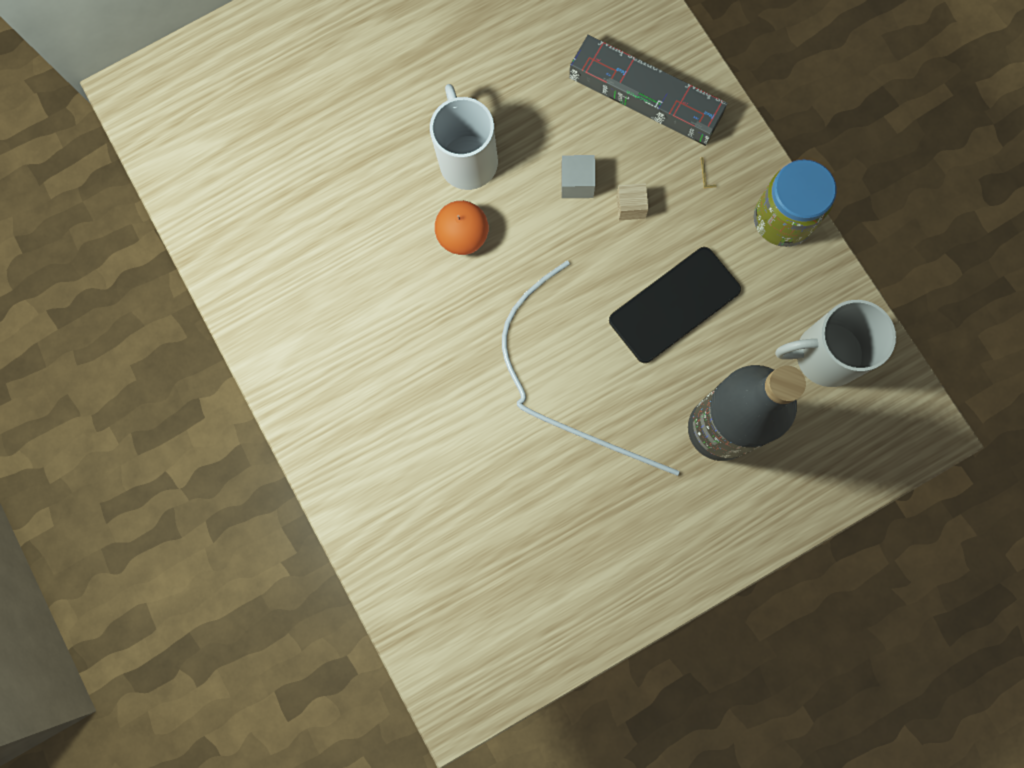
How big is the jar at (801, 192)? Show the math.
Real size ≈ 10.4 cm
Endpoints: (769, 241), (820, 165)
Size in pixels = √((820 - 769)² + (241 - 165)²) = 92 px
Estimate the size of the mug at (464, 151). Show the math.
Real size ≈ 10.9 cm
Endpoints: (458, 97), (469, 189)
Size in pixels = √((469 - 458)² + (189 - 97)²) = 93 px
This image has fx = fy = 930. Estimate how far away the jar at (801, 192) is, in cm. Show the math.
Depth = focal length × real size / size in pixels = 930 × 10.4 / 92 = 105.1 cm
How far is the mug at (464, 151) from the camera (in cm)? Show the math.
Depth = focal length × real size / size in pixels = 930 × 10.9 / 93 = 109.0 cm
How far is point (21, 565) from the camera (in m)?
1.789
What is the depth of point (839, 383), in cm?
105.3
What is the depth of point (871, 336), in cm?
104.1
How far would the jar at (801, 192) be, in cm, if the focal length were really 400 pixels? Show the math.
Depth = focal length × real size / size in pixels = 400 × 10.4 / 92 = 45.2 cm
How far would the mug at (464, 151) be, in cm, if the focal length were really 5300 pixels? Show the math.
Depth = focal length × real size / size in pixels = 5300 × 10.9 / 93 = 621.2 cm
